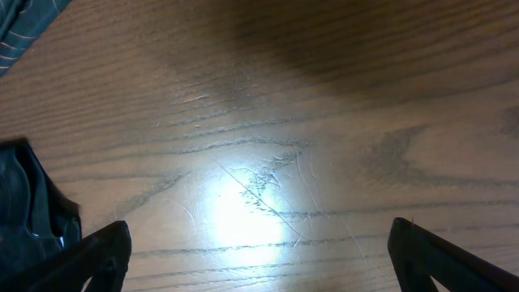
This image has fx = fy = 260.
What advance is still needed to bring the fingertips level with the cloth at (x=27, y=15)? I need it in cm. Around 10.9 cm to go.
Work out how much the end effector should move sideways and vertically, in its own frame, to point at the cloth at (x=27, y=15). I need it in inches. The in-plane displacement from the gripper axis to the cloth at (x=27, y=15) amounts to 5.7 in left and 3.0 in up.
